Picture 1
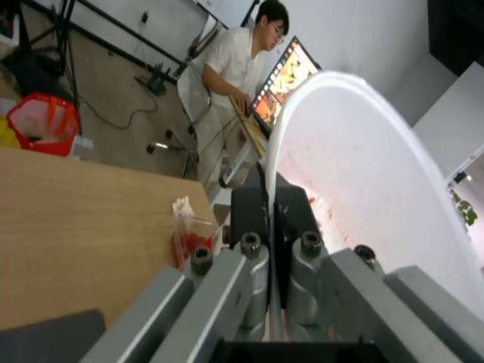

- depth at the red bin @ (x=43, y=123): 1225 mm
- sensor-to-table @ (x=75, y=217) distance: 494 mm
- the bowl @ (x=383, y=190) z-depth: 219 mm
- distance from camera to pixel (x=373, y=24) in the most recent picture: 3591 mm
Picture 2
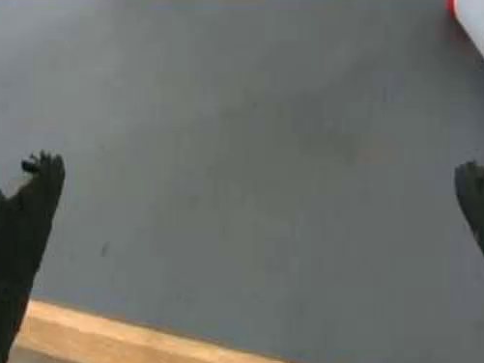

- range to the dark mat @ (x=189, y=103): 356 mm
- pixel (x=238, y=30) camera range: 444 mm
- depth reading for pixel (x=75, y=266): 248 mm
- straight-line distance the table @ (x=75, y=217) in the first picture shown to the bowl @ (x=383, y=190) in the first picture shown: 541 mm
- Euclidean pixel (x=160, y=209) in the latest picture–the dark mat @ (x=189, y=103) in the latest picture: 101 mm
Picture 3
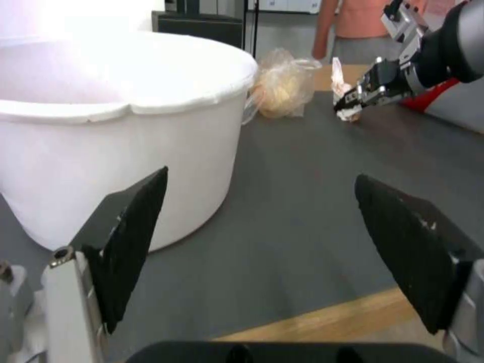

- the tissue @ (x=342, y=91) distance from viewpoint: 442 mm
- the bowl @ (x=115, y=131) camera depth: 128 mm
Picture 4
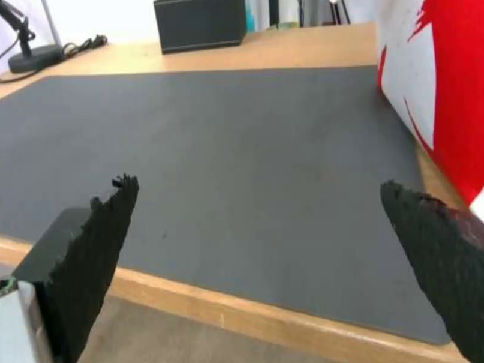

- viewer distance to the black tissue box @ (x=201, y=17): 679 mm
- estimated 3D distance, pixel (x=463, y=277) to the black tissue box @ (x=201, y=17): 684 mm
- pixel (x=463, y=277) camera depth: 86 mm
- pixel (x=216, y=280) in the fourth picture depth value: 216 mm
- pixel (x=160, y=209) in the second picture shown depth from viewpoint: 272 mm
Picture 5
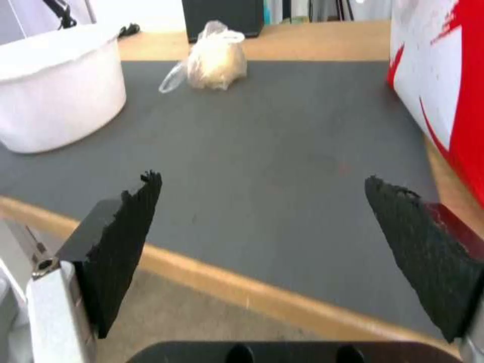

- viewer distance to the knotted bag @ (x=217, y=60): 415 mm
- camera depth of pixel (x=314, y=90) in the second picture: 349 mm
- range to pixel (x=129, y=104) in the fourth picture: 493 mm
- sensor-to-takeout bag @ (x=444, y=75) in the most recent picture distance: 194 mm
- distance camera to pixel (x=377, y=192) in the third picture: 111 mm
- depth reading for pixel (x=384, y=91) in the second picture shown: 336 mm
